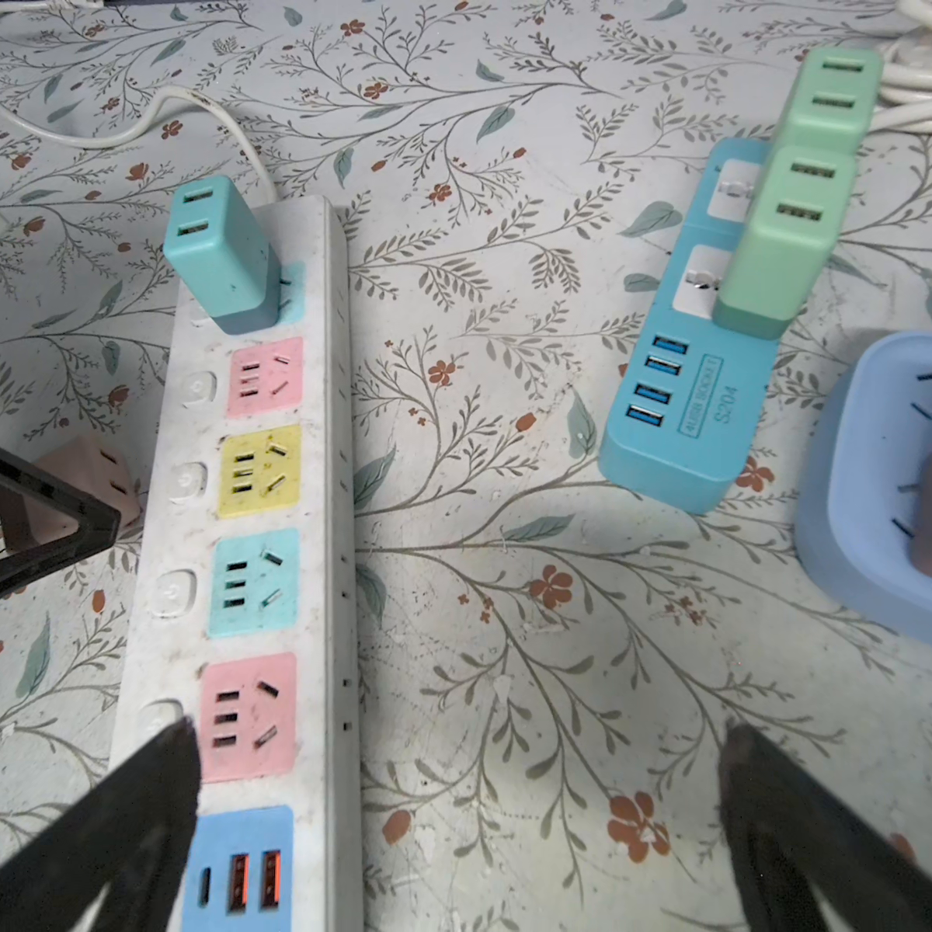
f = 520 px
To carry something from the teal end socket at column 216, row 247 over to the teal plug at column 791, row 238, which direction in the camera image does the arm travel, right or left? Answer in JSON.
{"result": "right"}
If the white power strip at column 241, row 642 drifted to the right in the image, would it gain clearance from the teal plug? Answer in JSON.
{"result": "no"}
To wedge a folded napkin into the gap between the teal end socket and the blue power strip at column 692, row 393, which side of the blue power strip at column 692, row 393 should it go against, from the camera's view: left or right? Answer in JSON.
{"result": "left"}
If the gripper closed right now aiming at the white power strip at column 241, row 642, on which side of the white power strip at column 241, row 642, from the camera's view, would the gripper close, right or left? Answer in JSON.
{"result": "right"}
